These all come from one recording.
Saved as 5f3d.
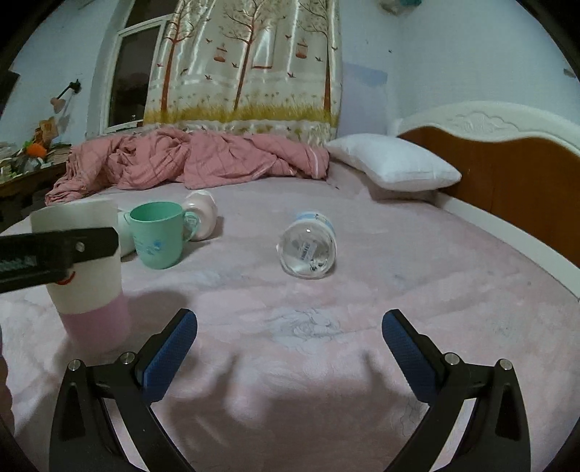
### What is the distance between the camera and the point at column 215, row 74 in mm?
932 mm

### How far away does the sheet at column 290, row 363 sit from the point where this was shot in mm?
159 mm

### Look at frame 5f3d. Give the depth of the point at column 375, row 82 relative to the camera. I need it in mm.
1076 mm

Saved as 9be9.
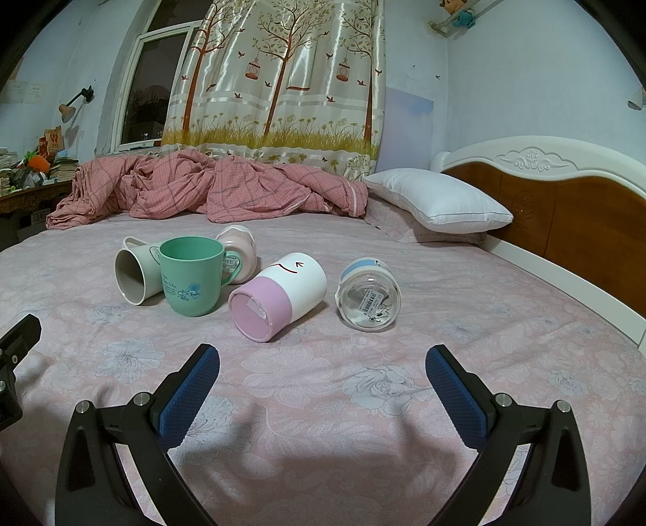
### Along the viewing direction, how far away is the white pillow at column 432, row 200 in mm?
683 mm

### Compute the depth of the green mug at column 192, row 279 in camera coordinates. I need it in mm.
259 mm

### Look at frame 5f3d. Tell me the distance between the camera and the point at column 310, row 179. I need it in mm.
1067 mm

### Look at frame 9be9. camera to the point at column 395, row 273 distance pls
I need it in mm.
496 mm

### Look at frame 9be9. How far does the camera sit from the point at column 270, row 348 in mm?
236 mm

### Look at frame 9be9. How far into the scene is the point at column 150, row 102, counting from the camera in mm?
1022 mm

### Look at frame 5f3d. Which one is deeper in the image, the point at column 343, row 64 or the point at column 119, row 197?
the point at column 343, row 64

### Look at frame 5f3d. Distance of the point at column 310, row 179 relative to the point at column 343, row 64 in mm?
819 mm

